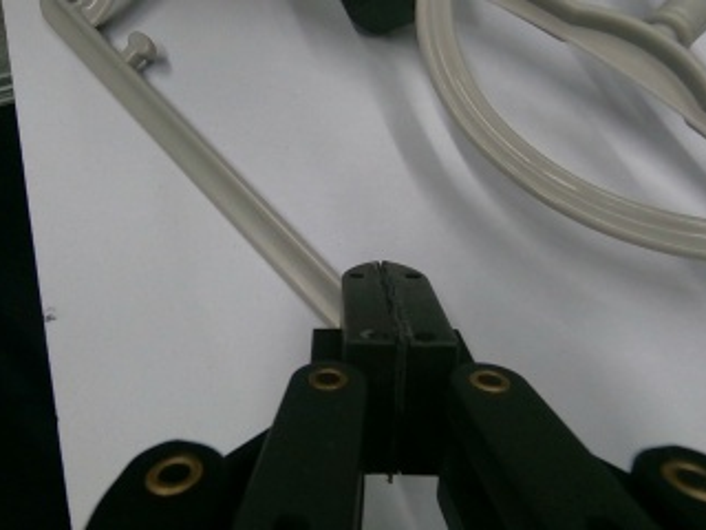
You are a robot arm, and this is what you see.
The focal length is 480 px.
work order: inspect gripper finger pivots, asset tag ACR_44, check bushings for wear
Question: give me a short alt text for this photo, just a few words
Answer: black gripper near pale plastic parts

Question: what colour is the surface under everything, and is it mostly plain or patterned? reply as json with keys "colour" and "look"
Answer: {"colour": "white", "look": "plain"}

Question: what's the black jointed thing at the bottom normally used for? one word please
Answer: gripping

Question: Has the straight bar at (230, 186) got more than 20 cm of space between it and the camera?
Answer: No.

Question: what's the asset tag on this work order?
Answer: the asset tag is ACR_44.

